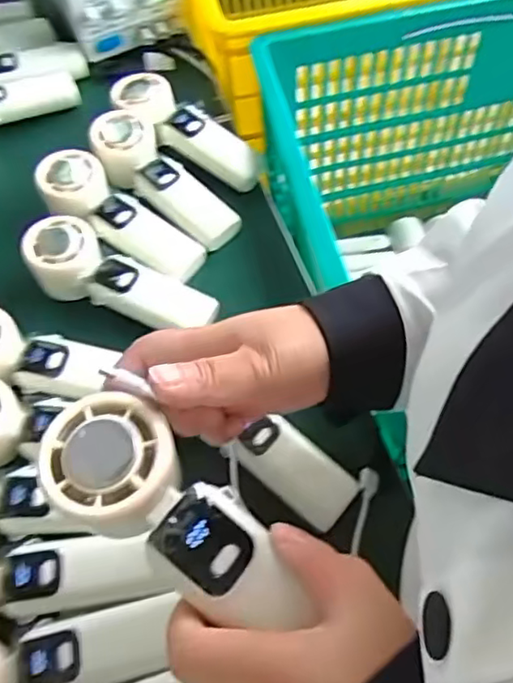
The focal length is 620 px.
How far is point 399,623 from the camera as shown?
252 mm

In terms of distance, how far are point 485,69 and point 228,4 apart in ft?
1.754

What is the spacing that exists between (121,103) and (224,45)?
137mm

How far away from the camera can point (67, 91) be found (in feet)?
2.209

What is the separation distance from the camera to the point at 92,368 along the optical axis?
48.7 cm

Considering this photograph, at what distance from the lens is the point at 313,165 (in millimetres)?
830

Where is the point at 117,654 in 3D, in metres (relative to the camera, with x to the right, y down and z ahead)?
(-0.084, 0.191, 0.398)

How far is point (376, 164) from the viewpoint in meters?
0.849

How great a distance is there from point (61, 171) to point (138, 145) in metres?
0.074

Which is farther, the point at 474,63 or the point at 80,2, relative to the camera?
the point at 474,63

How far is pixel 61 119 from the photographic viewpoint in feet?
2.247

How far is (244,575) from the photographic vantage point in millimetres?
274

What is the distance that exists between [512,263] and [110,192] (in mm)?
437

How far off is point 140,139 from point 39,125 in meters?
0.177

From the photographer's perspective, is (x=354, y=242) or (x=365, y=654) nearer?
(x=365, y=654)

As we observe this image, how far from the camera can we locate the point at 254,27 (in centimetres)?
62.3

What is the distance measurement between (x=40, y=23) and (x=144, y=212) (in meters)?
0.332

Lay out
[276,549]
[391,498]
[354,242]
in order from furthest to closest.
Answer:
[354,242], [391,498], [276,549]

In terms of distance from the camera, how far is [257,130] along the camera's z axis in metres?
0.762

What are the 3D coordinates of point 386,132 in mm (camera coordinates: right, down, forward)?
(172, -278, 795)

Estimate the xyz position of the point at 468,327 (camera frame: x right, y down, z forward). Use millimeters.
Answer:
(78, -6, 224)

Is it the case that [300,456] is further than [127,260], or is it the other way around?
[127,260]

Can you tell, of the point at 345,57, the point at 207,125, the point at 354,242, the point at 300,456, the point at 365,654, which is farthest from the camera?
the point at 354,242
